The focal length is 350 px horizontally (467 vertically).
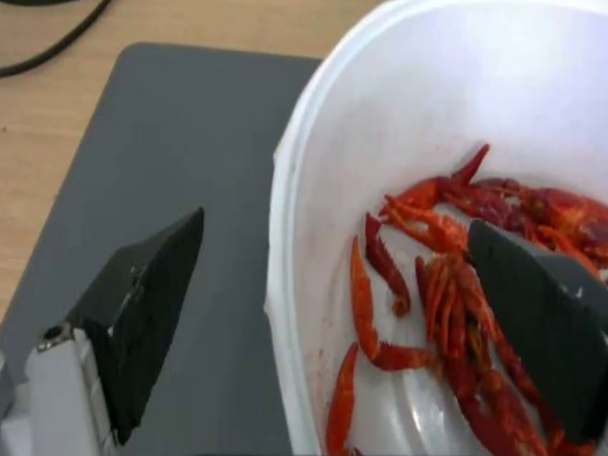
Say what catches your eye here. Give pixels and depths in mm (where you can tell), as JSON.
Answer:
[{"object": "mat", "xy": [94, 187], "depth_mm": 227}, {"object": "red shells", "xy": [465, 272]}]

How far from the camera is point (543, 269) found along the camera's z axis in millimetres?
91

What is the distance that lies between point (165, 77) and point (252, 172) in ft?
0.35

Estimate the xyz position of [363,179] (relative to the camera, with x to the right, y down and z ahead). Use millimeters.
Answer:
(32, -20, 188)

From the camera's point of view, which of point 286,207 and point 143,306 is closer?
point 143,306

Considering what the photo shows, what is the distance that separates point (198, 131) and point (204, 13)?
0.422 feet

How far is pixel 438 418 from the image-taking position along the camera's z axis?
15.8 cm

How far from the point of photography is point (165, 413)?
0.17 metres

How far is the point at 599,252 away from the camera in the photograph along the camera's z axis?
177mm

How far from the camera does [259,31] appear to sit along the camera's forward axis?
0.32 meters

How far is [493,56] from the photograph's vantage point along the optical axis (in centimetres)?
18.2

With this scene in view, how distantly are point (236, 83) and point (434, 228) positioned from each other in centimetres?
17.9

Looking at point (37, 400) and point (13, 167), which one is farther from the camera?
point (13, 167)

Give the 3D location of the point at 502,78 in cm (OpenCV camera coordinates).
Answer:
(10.7, -6.1, 18.5)

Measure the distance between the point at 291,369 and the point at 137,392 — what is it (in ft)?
0.13

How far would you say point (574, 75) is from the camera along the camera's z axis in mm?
175

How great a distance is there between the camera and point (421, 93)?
0.19 m
